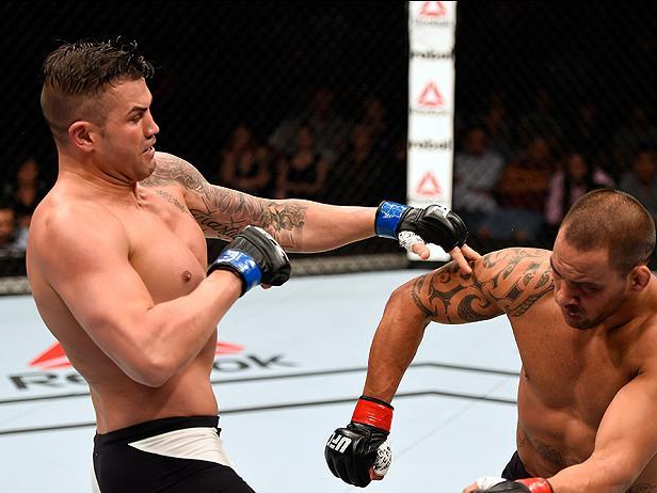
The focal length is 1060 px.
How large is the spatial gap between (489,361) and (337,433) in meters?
2.32

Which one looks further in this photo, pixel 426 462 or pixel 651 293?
pixel 426 462

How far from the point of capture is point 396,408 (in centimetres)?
391

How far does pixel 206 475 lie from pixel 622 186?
4932 mm

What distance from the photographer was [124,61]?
202cm

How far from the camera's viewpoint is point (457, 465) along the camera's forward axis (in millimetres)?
3360

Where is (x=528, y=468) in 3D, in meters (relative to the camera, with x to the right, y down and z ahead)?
(0.46, 0.51, 2.42)

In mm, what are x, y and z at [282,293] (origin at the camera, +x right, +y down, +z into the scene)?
(-257, 263, 5867)

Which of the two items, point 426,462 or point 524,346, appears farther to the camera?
point 426,462

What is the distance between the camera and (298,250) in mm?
2746

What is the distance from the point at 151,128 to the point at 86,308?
1.34 ft

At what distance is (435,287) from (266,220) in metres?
0.55

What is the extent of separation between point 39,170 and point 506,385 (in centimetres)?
339

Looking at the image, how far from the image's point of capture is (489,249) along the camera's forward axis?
6514 millimetres

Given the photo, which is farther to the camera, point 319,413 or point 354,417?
point 319,413

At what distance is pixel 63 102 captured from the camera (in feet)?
6.55

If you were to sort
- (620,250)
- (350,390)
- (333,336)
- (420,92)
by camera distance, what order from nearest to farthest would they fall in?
1. (620,250)
2. (350,390)
3. (333,336)
4. (420,92)

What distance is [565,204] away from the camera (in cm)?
654

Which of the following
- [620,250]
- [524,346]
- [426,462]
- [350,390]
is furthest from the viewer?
[350,390]

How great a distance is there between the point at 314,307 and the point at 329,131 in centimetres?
178

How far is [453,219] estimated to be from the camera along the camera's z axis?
2461 millimetres

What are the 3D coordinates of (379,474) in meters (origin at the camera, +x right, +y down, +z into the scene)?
(0.11, 0.50, 2.32)

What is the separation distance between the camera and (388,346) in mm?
2395
